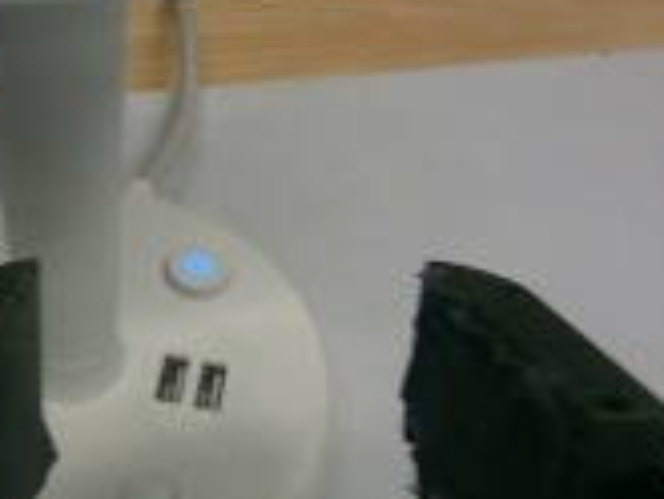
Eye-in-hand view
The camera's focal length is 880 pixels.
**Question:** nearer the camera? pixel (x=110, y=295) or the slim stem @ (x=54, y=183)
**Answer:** the slim stem @ (x=54, y=183)

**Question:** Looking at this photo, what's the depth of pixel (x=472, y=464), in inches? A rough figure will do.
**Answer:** about 4 inches

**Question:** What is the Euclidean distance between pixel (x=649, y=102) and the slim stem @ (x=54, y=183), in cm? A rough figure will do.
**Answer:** about 27 centimetres

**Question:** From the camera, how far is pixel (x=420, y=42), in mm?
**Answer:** about 393 millimetres

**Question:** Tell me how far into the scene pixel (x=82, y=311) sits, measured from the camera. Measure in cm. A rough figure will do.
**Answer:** about 16 centimetres

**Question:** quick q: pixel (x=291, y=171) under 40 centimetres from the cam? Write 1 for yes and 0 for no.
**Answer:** 1

